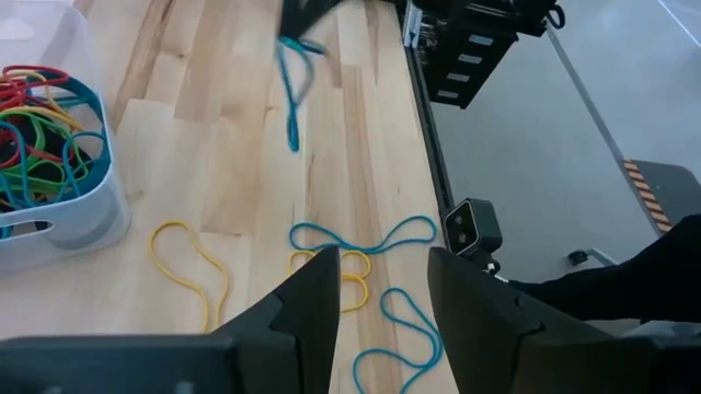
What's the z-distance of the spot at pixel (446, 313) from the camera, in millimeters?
90 mm

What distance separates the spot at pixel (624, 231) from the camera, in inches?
63.6 in

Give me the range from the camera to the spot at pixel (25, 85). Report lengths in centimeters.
27.4 cm

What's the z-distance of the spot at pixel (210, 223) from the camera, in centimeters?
30.5 cm

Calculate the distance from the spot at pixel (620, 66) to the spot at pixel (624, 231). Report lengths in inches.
59.3 in

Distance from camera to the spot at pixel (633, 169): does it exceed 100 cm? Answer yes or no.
Yes

